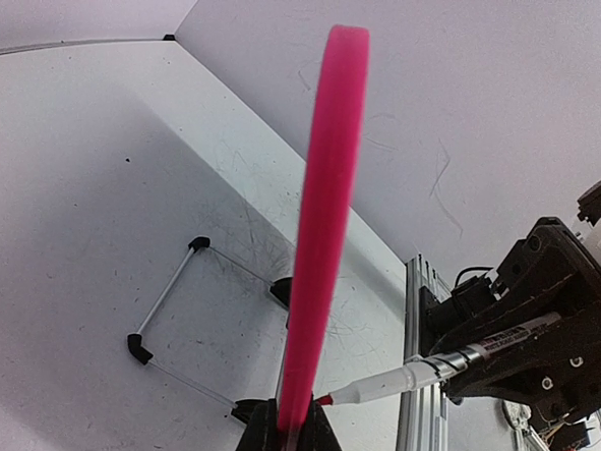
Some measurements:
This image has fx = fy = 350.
(1) What's the approach distance from the fingertips to the marker, in mm?
Solution: 15 millimetres
(2) Could you work out how far sideways the hand must move to line up with the marker?
[A] 45 millimetres to the left [B] 45 millimetres to the right
Solution: [B] 45 millimetres to the right
